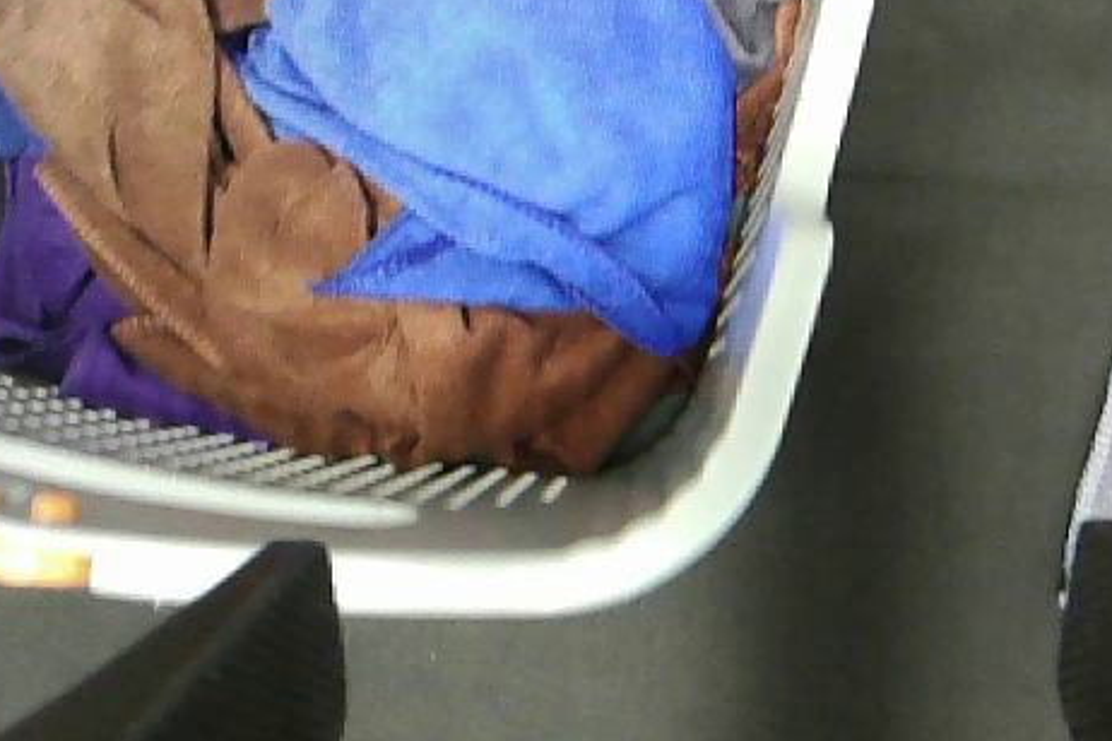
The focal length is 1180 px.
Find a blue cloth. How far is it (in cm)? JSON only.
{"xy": [518, 92], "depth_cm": 35.4}
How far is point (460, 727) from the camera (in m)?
0.396
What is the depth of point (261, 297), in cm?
33.7
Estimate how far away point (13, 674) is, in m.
0.398
